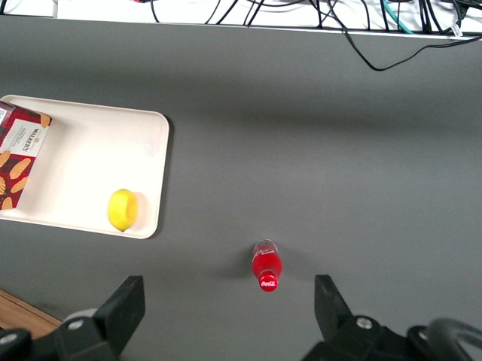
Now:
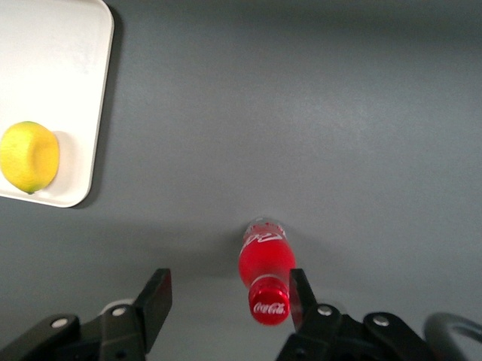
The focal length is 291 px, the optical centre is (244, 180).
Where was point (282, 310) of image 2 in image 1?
[273, 284]
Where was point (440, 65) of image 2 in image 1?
[364, 144]
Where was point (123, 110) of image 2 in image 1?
[176, 178]
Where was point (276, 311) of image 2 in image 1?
[271, 285]
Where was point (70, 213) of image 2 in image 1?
[144, 242]
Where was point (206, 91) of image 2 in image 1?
[226, 164]
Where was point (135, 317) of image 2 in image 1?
on the gripper
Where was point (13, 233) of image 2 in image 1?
[109, 255]
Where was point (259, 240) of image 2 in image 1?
[262, 253]
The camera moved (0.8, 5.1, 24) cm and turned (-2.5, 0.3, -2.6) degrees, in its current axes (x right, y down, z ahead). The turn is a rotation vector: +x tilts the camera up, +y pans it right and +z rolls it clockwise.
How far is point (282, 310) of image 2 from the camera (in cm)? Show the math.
Same point in image 1: (273, 284)
Lens distortion: small
Corrected for the turn = (273, 284) rotated by (2.5, -0.3, 2.6) degrees = (267, 271)
Disparity in y = 271 − 310 = -39 px
Pixels from centre = 271 − 180 = 91 px
Depth = (focal length × move down − pixels from centre × move ahead) / disparity = (291 × 5.1 − 91 × 24) / (-39) = (1484.1 − 2184) / (-39) = -699.9 / (-39) = 17.9 cm
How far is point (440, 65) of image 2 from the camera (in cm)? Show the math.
Same point in image 1: (364, 144)
Lens distortion: small
Corrected for the turn = (364, 144) rotated by (2.5, -0.3, 2.6) degrees = (365, 137)
Disparity in x = 365 − 440 = -75 px
Pixels from centre = 365 − 244 = 121 px
Depth = (focal length × move right − pixels from centre × move ahead) / disparity = (291 × 0.8 − 121 × 24) / (-75) = (232.8 − 2904) / (-75) = -2671.2 / (-75) = 35.6 cm
